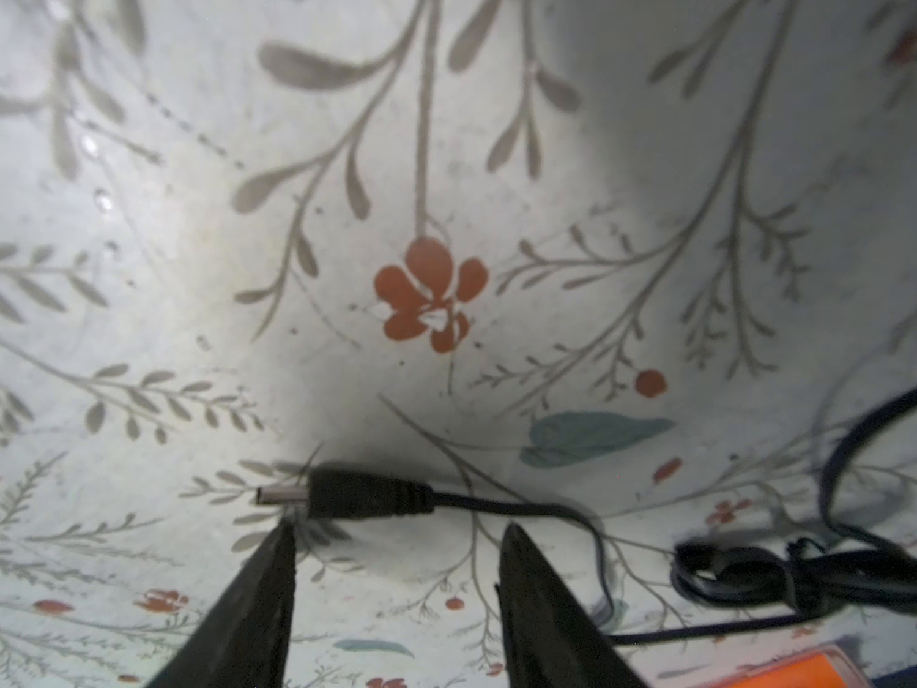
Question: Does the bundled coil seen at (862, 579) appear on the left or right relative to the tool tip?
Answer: right

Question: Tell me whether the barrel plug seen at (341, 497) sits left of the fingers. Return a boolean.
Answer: true

